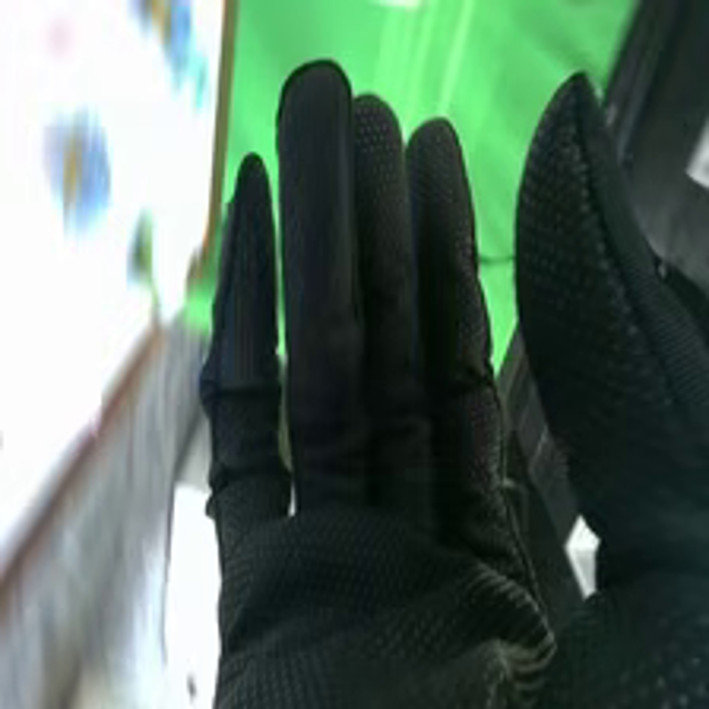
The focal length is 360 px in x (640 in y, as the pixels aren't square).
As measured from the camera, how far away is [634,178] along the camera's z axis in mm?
2133

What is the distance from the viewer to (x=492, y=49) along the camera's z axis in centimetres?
116.7

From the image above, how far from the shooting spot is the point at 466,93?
1203mm

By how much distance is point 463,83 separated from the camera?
119.2 cm

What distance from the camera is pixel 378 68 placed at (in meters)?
1.142
